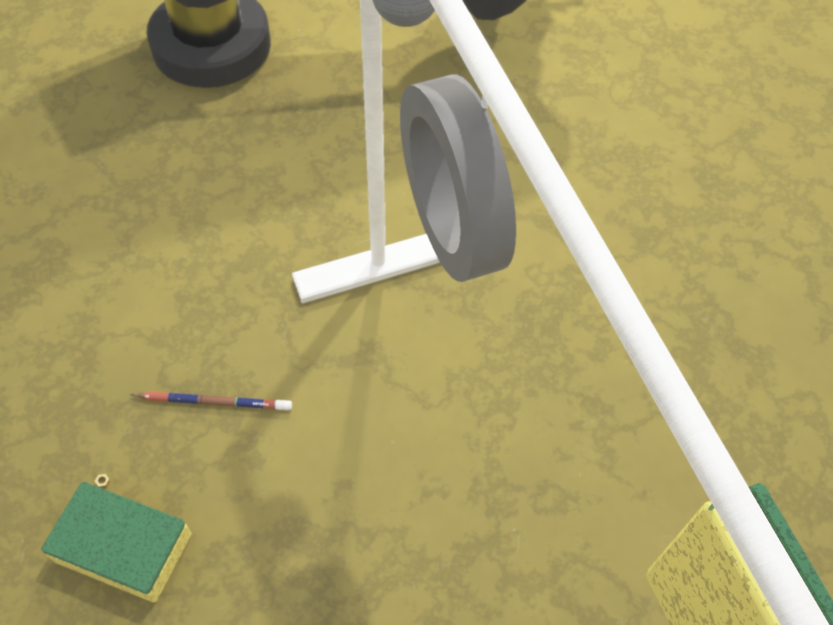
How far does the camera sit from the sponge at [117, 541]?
Roughly 69.3 centimetres.
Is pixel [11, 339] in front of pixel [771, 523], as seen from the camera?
No.
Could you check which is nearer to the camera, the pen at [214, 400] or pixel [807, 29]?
The pen at [214, 400].
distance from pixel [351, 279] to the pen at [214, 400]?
Roughly 16.8 centimetres.
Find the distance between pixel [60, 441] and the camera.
Roughly 76.7 centimetres.
